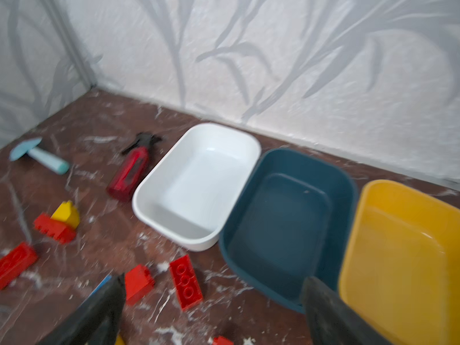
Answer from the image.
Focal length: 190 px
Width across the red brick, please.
33 millimetres

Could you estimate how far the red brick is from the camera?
286 millimetres

